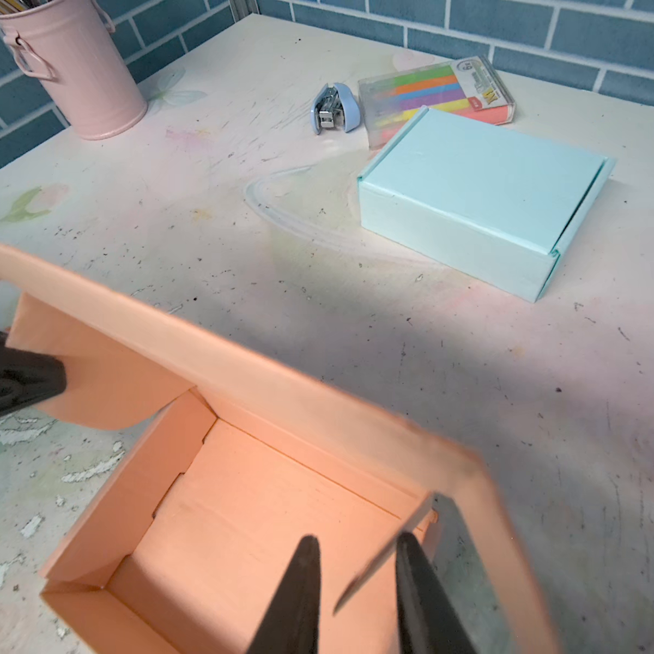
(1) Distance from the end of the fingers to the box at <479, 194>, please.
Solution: 23.7 cm
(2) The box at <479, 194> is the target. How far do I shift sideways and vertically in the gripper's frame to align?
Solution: right: 9.2 cm, up: 5.8 cm
